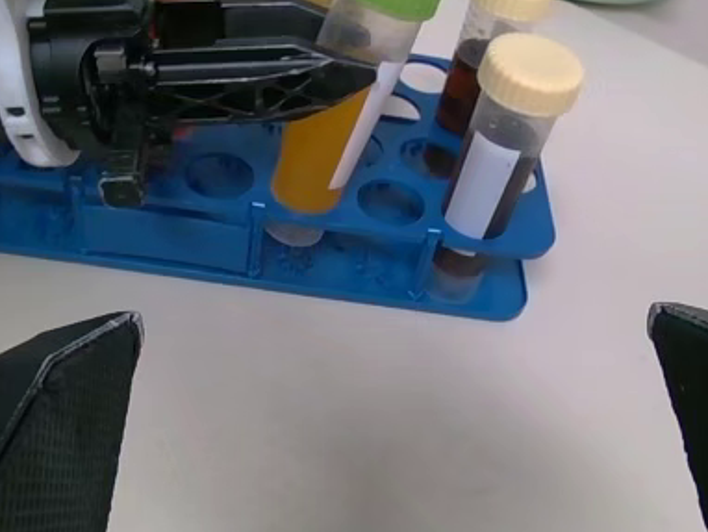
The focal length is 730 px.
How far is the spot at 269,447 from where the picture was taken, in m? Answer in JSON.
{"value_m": 0.263}
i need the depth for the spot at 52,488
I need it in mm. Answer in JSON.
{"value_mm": 70}
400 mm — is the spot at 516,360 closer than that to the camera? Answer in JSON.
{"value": true}
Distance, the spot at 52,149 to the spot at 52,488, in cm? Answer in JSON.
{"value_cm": 19.0}
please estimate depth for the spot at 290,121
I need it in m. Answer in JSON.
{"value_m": 0.243}
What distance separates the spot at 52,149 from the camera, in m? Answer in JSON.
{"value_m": 0.237}
